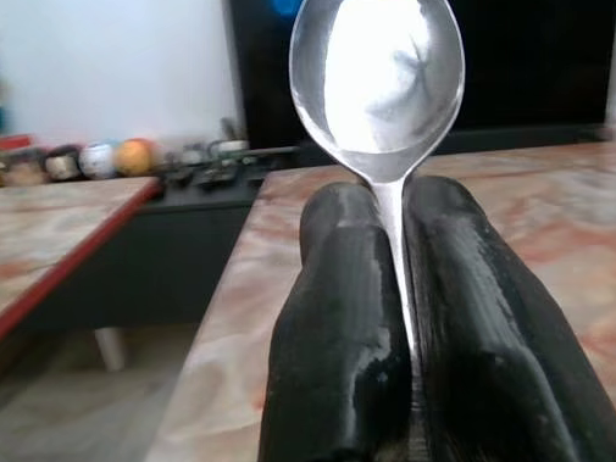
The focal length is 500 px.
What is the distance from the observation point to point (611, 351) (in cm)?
32.2

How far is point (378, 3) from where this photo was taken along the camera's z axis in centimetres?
11.3

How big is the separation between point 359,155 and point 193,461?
241mm

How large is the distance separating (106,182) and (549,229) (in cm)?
75.7

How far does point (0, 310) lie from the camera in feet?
1.61

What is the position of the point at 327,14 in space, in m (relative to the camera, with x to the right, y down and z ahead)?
(0.004, -0.050, 0.112)

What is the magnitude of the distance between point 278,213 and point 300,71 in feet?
1.76

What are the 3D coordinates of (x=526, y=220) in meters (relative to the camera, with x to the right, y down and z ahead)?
(0.247, -0.012, 0.541)

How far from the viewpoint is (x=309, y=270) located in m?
0.07

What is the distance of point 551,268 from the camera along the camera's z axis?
436 mm

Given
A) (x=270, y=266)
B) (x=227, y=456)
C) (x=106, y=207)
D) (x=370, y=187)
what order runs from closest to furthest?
(x=370, y=187), (x=227, y=456), (x=270, y=266), (x=106, y=207)

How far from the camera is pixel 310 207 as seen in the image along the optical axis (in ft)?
0.31

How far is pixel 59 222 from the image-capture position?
73.6 cm

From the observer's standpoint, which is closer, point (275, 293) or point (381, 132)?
point (381, 132)

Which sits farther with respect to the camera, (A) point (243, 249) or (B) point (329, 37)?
(A) point (243, 249)

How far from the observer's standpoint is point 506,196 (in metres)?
0.62

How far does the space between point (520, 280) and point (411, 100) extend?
0.195 ft

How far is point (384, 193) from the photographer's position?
10.5cm

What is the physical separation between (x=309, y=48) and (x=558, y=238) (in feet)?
1.51

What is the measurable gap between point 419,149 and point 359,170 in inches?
0.57

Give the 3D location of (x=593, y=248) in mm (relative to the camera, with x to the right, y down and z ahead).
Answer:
(279, 17, 463)

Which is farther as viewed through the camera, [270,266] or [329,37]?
[270,266]

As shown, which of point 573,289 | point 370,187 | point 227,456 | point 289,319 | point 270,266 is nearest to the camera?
point 289,319
